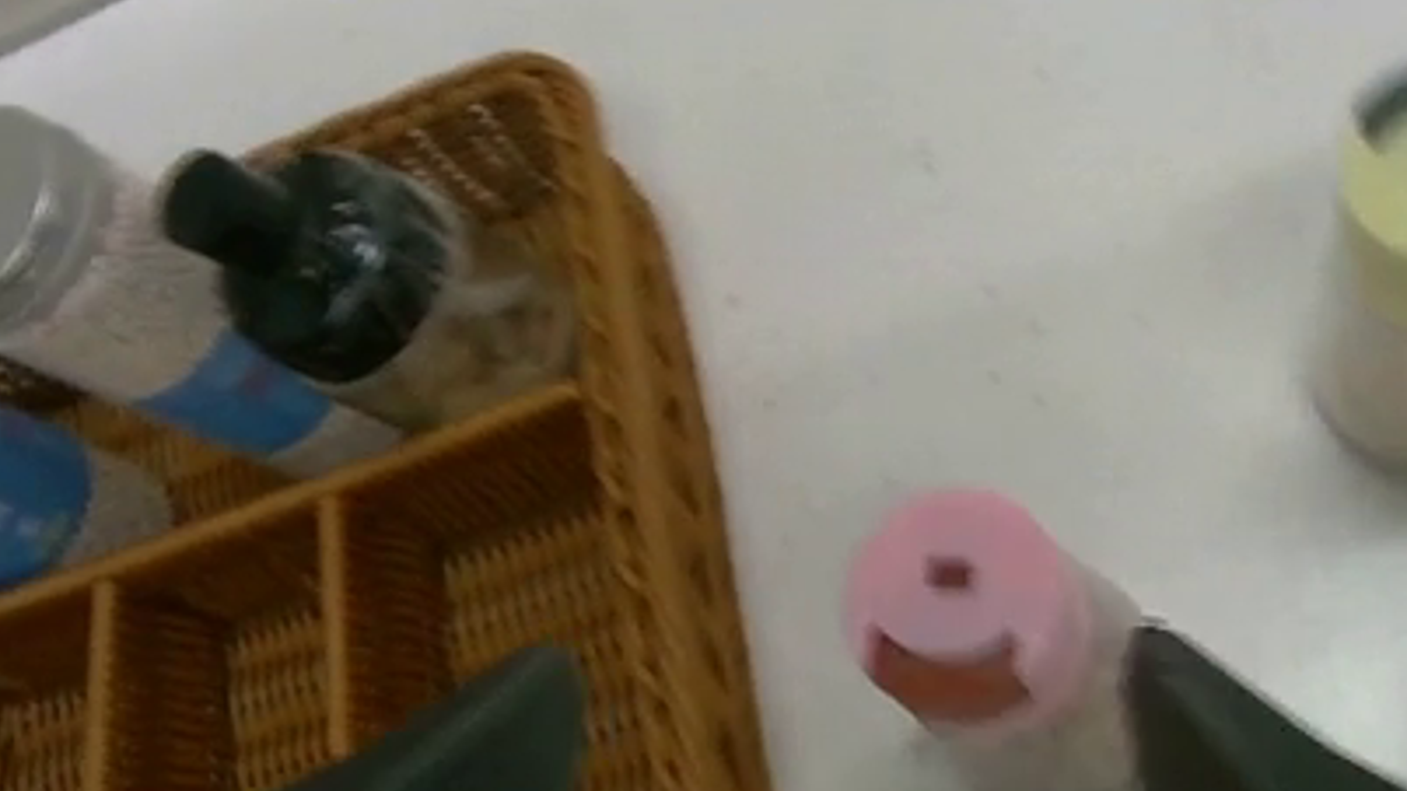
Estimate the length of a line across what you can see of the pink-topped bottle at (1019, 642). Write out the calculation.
Physical size ≈ 4.6 cm
Opposite edges: (931, 731), (1089, 572)
Size in pixels = √((1089 − 931)² + (731 − 572)²) = 224 px
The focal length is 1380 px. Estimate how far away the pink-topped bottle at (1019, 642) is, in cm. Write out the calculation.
Distance = focal length × physical size / size in pixels = 1380 × 4.6 / 224 = 28.3 cm
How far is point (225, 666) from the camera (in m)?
0.45
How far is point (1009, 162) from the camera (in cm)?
43.2
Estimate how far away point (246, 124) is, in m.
0.56
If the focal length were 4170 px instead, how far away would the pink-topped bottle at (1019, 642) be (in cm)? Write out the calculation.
Distance = focal length × physical size / size in pixels = 4170 × 4.6 / 224 = 85.6 cm
